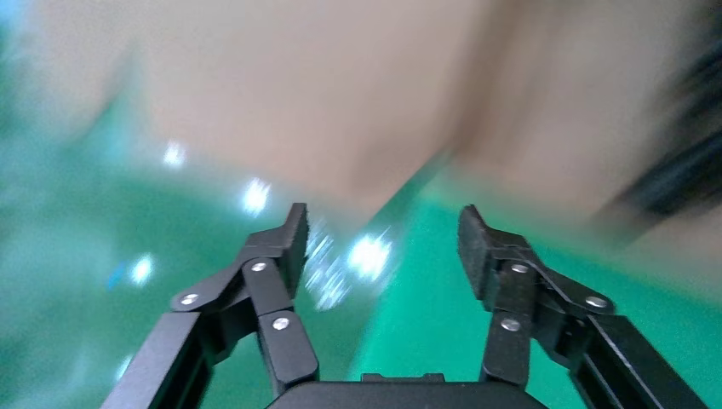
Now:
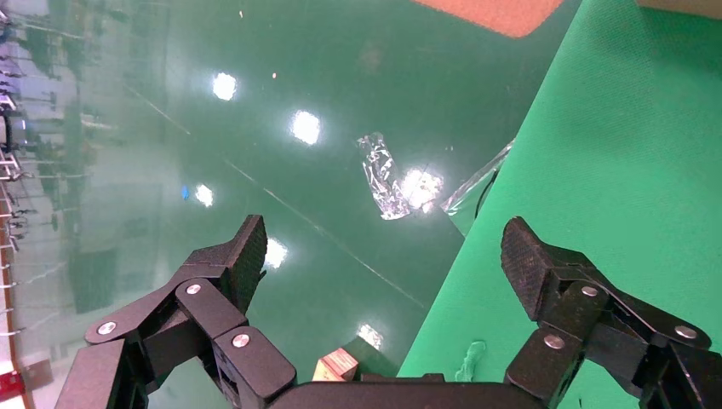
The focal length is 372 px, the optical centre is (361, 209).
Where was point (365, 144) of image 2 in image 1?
hidden
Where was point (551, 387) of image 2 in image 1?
on the gripper
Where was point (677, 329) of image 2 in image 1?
on the gripper
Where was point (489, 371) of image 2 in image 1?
out of view
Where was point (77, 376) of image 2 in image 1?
on the gripper
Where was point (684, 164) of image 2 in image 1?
hidden
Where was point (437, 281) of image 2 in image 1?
hidden
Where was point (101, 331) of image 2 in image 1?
on the gripper
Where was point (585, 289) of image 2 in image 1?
on the gripper
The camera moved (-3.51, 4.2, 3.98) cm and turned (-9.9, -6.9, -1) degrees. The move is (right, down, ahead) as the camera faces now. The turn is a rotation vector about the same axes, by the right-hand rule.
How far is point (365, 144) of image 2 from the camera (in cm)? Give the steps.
Match in image 1: hidden, so can't triangulate
Depth ≈ 33.1 cm
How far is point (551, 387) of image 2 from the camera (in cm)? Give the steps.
Match in image 1: it moves with the camera, so can't triangulate
Depth ≈ 7.2 cm
